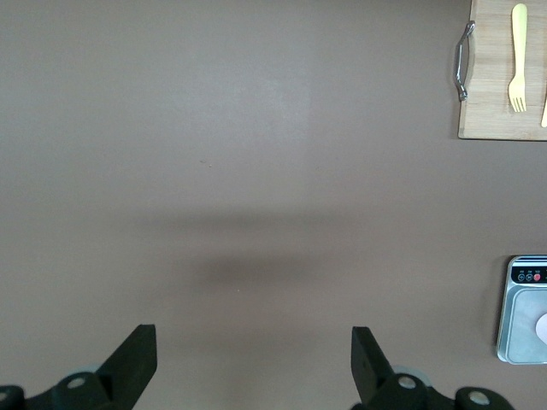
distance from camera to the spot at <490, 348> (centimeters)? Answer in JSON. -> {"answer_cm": 61.9}
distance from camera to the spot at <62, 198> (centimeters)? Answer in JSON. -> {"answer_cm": 51.9}
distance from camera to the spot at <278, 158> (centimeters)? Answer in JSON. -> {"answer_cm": 52.8}
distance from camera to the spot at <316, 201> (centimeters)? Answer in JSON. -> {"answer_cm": 54.6}
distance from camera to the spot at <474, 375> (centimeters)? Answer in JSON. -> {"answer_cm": 62.9}
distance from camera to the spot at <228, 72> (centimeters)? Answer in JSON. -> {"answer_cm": 49.9}
